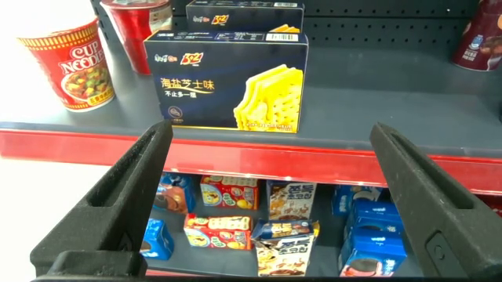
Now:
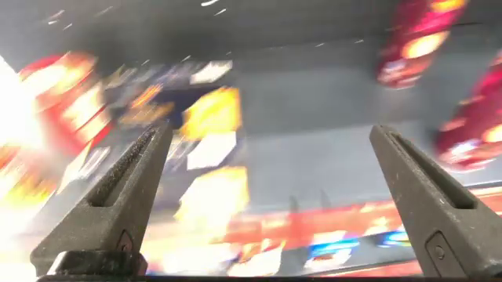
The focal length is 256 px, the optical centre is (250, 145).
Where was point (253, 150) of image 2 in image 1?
[308, 103]
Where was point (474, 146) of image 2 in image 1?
out of view
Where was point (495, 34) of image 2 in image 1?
out of view
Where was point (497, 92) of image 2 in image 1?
out of view
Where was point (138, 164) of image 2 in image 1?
on the gripper
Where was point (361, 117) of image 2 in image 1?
[427, 91]
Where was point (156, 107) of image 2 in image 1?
hidden
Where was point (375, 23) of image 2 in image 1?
[445, 19]
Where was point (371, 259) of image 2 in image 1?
hidden
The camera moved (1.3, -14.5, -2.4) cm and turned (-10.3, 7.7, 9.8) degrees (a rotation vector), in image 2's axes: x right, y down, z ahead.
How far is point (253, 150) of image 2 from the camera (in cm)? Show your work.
Same point in image 1: (308, 103)
Lens distortion: small
With the camera's turn undone = (308, 103) rotated by (10.3, -7.7, -9.8) degrees = (263, 48)
Shift in y = 48 - 150 = -102 px
Pixels from centre = 48 - 145 = -97 px
Depth = (focal length × move down - pixels from centre × move ahead) / shift = (256 × (-14.5) - (-97) × (-2.4)) / (-102) = (-3712 - 232.8) / (-102) = -3944.8 / (-102) = 38.7 cm
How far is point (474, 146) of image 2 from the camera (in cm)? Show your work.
Same point in image 1: out of view, so can't triangulate
Estimated depth ≈ 31.7 cm
